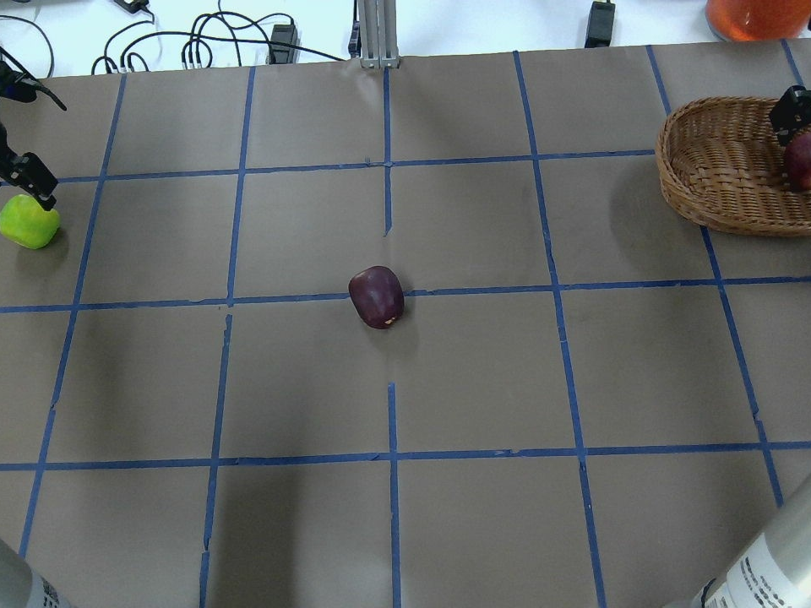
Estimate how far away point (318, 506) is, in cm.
76.7
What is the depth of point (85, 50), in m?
1.239
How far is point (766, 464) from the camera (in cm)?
76.0
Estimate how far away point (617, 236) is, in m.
0.903
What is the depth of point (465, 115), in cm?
101.6
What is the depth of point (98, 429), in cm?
82.8
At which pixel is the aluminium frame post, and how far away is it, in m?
(377, 19), 0.972 m
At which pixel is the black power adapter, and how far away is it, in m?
(599, 29), 1.152 m
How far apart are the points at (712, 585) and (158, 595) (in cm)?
61.5
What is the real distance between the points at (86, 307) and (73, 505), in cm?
29.2
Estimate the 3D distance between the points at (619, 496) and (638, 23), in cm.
94.7
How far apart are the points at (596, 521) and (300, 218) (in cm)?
60.8
